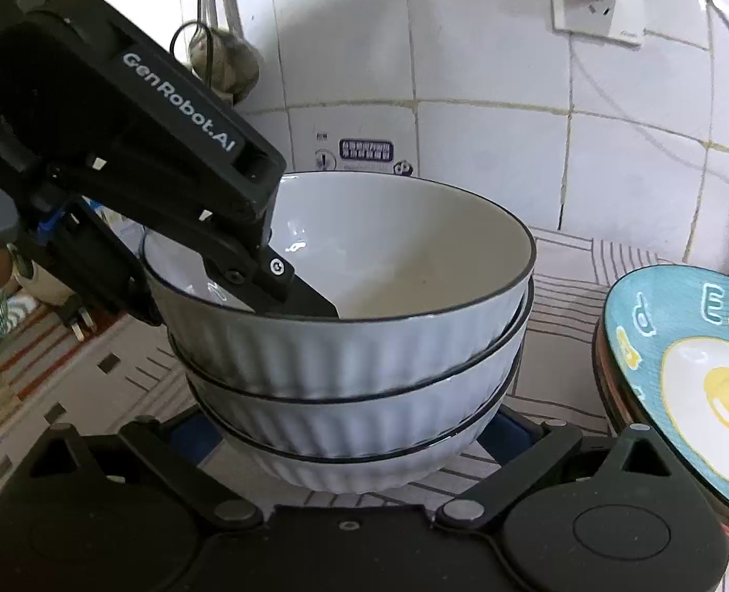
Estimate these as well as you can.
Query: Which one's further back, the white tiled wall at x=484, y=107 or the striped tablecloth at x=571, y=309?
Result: The white tiled wall is further away.
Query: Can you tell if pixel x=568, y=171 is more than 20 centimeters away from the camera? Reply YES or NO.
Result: YES.
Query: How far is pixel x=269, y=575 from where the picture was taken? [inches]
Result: That's 1.6 inches.
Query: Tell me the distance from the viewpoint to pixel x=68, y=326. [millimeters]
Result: It's 276 millimeters away.
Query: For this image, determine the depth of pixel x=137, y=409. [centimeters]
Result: Its depth is about 20.3 centimeters.
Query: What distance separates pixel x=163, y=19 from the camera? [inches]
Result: Around 14.9 inches.
